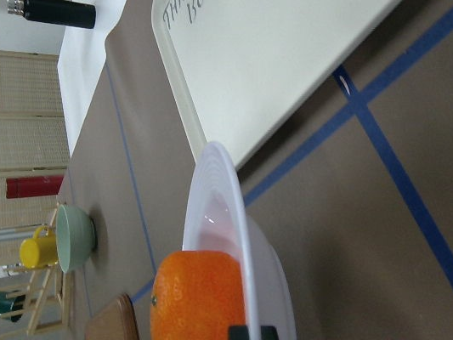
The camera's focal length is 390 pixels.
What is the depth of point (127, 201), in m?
0.629
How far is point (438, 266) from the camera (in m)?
0.212
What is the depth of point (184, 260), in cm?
20.4
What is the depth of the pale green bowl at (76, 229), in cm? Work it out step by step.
Actual size ≈ 11.8 cm
Edge pixels: (76, 206), (76, 268)
Size in pixels = 268 - 206 = 62 px
Distance from the camera = focal length * actual size / size in pixels = 390 * 11.8 / 62 = 74.2 cm
